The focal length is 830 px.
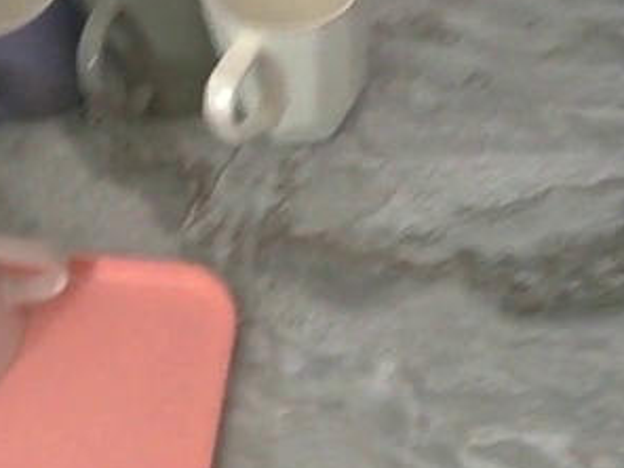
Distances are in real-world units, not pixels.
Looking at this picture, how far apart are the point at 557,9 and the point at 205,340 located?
0.303 meters

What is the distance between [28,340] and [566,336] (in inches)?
10.73

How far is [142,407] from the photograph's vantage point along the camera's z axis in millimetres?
405

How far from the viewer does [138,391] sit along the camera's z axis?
0.409 m

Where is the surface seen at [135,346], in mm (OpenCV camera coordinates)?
(-90, 58, 421)

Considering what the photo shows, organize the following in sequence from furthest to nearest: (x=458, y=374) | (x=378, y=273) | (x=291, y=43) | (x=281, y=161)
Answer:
(x=281, y=161) > (x=378, y=273) > (x=458, y=374) > (x=291, y=43)

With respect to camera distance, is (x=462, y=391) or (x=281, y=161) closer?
(x=462, y=391)

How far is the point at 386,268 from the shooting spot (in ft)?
1.442

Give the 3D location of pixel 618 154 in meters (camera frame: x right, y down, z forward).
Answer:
(0.169, -0.044, 0.466)

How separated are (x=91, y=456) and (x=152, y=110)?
0.202 metres

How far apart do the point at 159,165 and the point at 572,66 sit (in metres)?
0.253

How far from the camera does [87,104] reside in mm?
509

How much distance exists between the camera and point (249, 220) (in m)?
0.459

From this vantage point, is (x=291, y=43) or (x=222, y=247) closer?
(x=291, y=43)

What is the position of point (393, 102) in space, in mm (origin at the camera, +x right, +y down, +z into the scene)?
(48, -79, 494)

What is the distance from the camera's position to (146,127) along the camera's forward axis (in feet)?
1.627

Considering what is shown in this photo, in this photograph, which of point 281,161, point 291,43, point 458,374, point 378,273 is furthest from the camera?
point 281,161

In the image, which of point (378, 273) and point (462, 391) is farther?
point (378, 273)

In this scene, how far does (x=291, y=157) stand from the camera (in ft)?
1.571

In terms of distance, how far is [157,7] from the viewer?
41.1 centimetres

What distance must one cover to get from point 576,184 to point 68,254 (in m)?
0.280

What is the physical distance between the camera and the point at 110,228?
462mm

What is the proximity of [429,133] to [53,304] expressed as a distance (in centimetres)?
23.2
